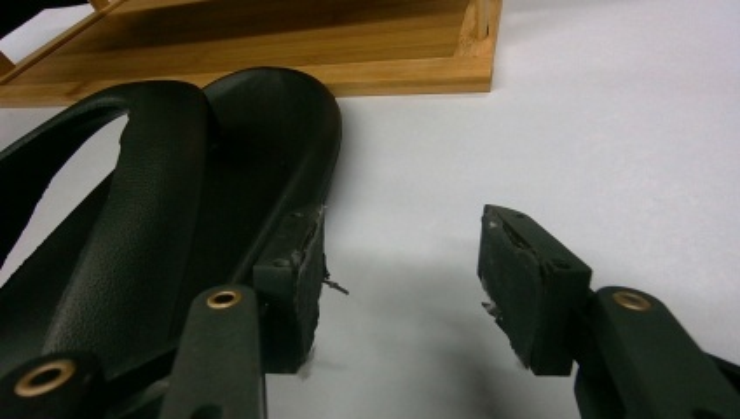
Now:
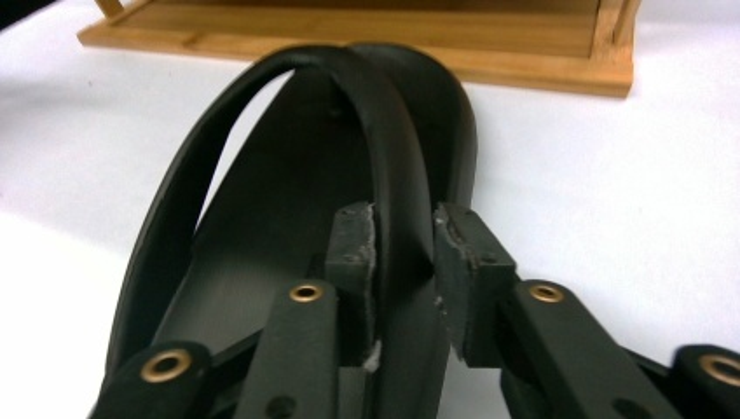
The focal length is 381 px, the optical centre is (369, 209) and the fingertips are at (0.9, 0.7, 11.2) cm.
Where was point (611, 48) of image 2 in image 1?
[474, 42]
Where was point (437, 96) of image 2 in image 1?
[297, 115]
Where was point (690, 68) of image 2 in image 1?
[552, 53]
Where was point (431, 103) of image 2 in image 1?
[292, 123]
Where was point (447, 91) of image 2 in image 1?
[311, 108]
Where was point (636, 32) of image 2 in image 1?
[501, 23]
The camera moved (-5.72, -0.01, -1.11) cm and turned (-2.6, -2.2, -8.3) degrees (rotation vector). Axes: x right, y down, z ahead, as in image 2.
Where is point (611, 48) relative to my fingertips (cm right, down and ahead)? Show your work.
Same point in image 1: (474, 42)
Lens distortion: small
With the camera's turn undone = (474, 42) rotated by (2.6, 2.2, 8.3) degrees = (517, 37)
Disparity in x = 517 - 611 = -94 px
Pixels from centre = 517 - 369 = 148 px
Depth = (focal length * move right - pixels from centre * move ahead) / disparity = (381 * (-5.72) - 148 * (-1.11)) / (-94) = (-2179.32 - (-164.28)) / (-94) = -2015.04 / (-94) = 21.4 cm
Right of the camera ≈ 13.7 cm
Down from the camera ≈ -9.2 cm
From the fingertips = (right, down, depth) - fingertips = (13.7, -9.2, 21.4) - (0.9, 0.7, 11.2) = (12.8, -9.9, 10.2) cm
Between the fingers? no
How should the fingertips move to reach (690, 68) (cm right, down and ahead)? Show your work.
Same point in image 1: (552, 53)
Lens distortion: small
With the camera's turn undone = (552, 53) rotated by (2.6, 2.2, 8.3) degrees = (597, 59)
Disparity in x = 597 - 690 = -93 px
Pixels from centre = 597 - 369 = 228 px
Depth = (focal length * move right - pixels from centre * move ahead) / disparity = (381 * (-5.72) - 228 * (-1.11)) / (-93) = (-2179.32 - (-253.08)) / (-93) = -1926.24 / (-93) = 20.7 cm
Right of the camera ≈ 17.6 cm
Down from the camera ≈ -7.7 cm
From the fingertips = (right, down, depth) - fingertips = (17.6, -7.7, 20.7) - (0.9, 0.7, 11.2) = (16.7, -8.4, 9.5) cm
Between the fingers? no
